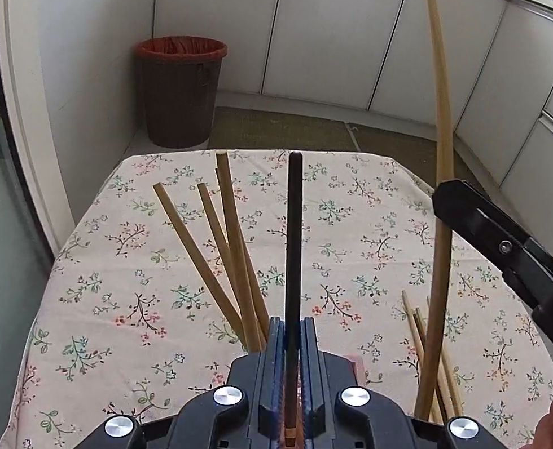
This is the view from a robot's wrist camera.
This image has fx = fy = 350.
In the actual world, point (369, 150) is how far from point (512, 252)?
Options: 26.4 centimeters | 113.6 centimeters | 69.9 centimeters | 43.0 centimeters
113.6 centimeters
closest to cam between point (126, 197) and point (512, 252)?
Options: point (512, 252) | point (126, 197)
point (512, 252)
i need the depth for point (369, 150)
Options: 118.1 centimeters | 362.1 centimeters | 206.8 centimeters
118.1 centimeters
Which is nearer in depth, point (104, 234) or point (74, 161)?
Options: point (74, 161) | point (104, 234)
point (104, 234)
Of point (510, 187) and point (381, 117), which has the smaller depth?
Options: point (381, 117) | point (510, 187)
point (510, 187)
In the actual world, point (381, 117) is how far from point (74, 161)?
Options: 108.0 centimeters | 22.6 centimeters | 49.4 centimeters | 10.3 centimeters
108.0 centimeters
